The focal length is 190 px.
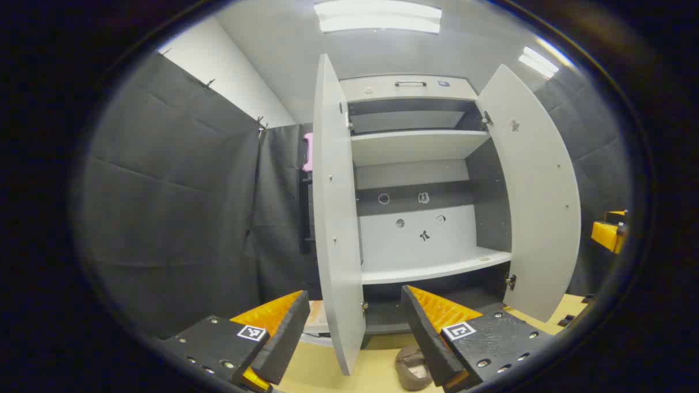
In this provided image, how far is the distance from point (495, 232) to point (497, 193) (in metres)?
0.160

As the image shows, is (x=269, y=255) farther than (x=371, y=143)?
Yes

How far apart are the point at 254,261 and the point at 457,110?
1497 mm

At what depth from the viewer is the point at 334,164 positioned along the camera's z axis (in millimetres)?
318

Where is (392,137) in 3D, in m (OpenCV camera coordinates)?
(0.143, -0.222, 0.569)

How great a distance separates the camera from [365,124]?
0.772 meters

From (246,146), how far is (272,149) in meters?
0.217

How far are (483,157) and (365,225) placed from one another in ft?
1.955

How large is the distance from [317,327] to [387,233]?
54.2 cm

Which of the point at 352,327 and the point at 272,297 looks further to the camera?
the point at 272,297

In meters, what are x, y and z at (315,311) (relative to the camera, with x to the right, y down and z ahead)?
(-0.148, 0.571, 0.650)

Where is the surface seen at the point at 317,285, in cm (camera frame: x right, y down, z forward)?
(-22.0, 68.3, 109.5)

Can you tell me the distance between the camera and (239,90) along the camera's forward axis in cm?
158.0

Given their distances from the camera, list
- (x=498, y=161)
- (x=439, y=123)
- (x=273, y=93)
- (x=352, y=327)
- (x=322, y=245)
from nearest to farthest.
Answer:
(x=322, y=245) < (x=352, y=327) < (x=498, y=161) < (x=439, y=123) < (x=273, y=93)

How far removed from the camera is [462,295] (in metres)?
0.511

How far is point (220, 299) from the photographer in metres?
0.680

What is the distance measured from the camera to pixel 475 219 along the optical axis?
69.0 centimetres

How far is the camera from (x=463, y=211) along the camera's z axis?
2.340 feet

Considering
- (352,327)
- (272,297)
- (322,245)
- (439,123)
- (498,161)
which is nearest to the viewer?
(322,245)

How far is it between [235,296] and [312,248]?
0.643m

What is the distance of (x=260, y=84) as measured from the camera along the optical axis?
205.3 centimetres

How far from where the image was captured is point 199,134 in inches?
30.47

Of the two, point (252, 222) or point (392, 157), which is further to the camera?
point (252, 222)
